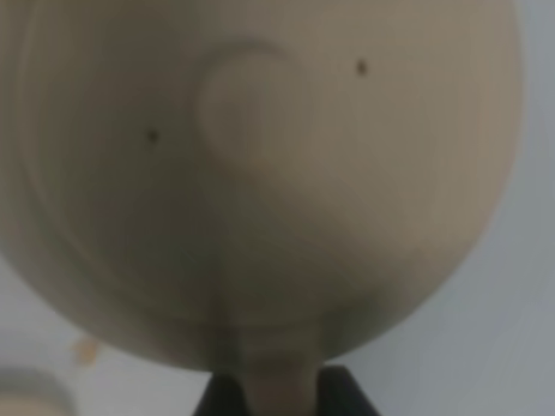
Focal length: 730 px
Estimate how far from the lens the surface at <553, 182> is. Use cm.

30.6 cm

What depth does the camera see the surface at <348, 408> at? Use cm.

10.0 cm

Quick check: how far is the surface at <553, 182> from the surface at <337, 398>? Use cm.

23.1 cm

